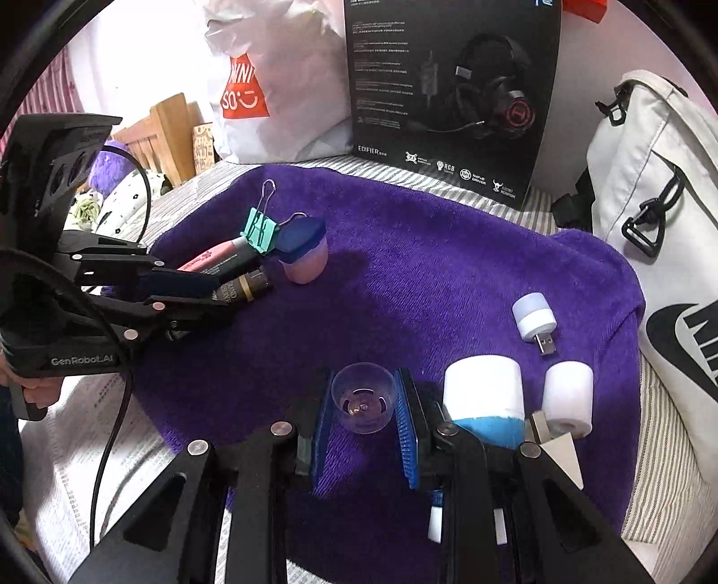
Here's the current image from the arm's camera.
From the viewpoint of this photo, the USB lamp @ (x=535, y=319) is 129 mm away.
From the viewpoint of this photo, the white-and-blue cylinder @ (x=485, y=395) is 91 mm away.
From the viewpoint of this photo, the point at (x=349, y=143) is 304 mm away.
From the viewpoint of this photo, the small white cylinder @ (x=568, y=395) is 94 mm away.
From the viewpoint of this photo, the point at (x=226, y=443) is 115 mm away.
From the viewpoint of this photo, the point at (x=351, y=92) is 241 mm away.
